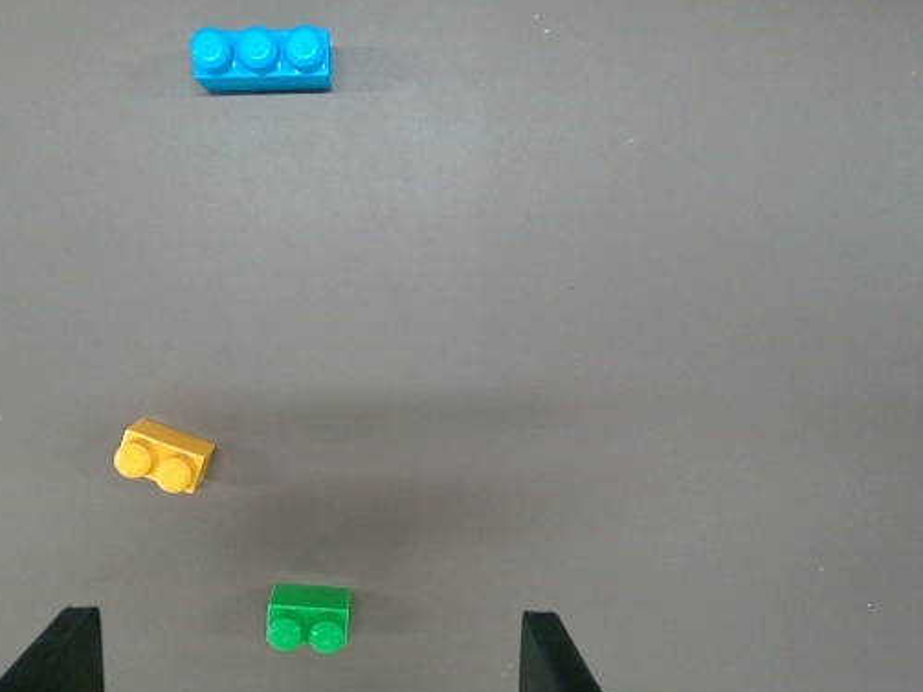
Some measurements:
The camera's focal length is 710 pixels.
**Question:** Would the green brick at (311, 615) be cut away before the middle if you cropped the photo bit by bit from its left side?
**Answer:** yes

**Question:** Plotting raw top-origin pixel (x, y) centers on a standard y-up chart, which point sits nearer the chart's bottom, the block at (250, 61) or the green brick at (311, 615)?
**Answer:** the block

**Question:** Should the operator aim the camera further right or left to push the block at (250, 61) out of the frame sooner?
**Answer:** right

